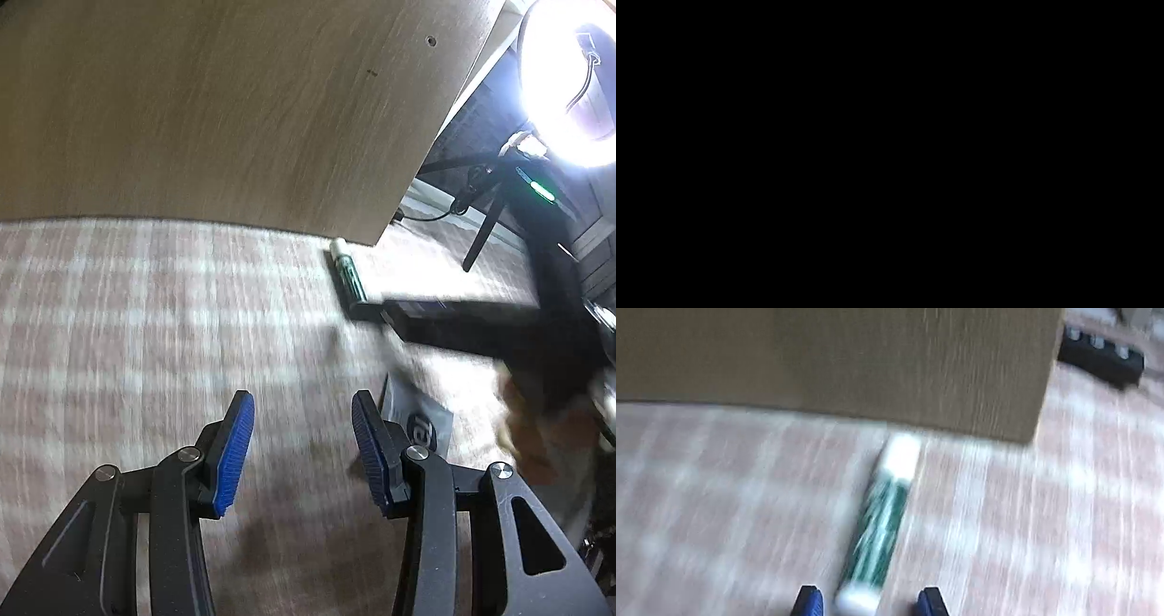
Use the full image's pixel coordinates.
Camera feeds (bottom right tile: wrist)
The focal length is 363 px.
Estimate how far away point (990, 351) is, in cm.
10.2
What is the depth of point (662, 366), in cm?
15.5
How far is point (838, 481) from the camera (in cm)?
15.1
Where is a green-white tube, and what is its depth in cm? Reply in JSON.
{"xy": [880, 528], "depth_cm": 12.5}
